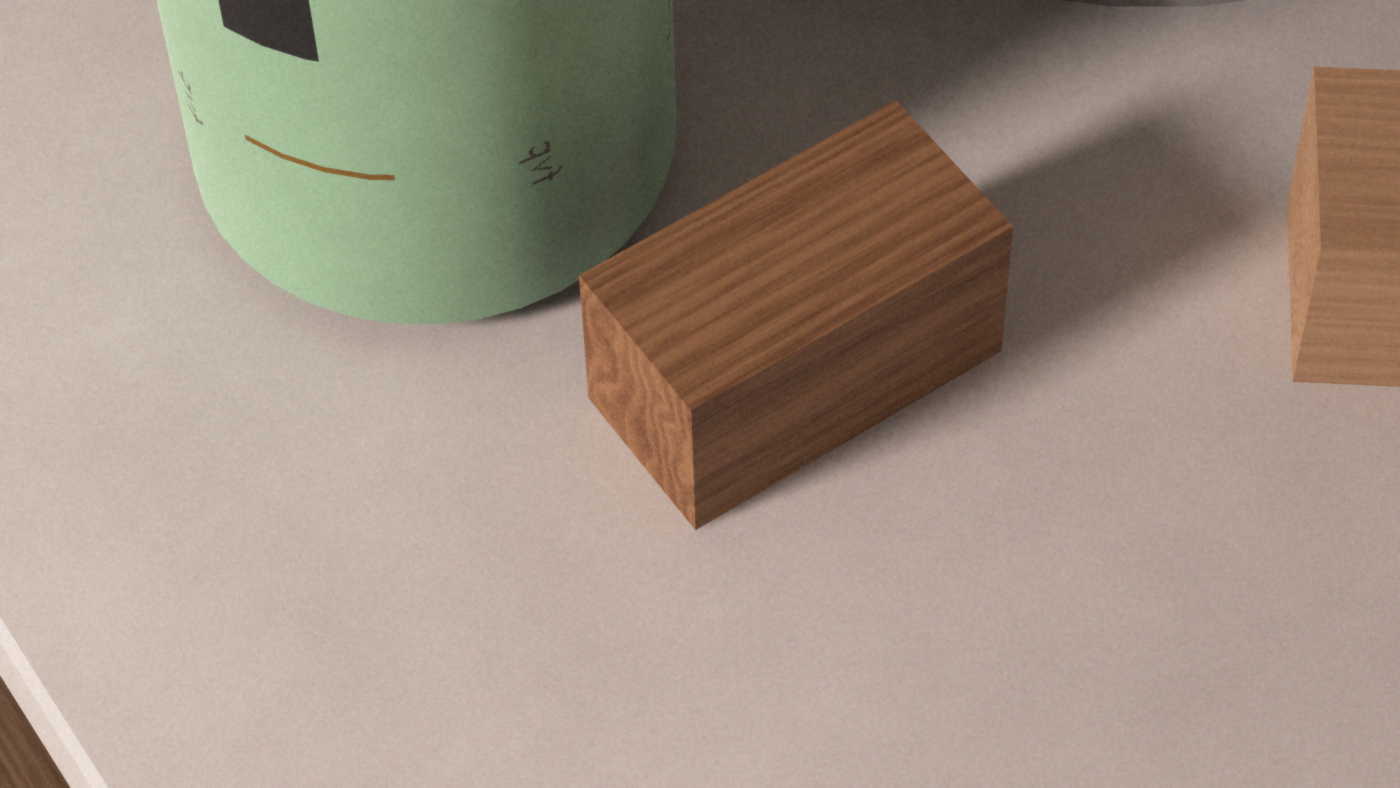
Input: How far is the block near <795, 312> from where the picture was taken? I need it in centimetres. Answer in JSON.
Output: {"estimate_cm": 58.1}
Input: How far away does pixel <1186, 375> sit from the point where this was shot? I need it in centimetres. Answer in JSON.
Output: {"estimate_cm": 61.7}
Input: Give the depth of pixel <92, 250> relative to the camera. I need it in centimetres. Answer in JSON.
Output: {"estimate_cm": 63.6}
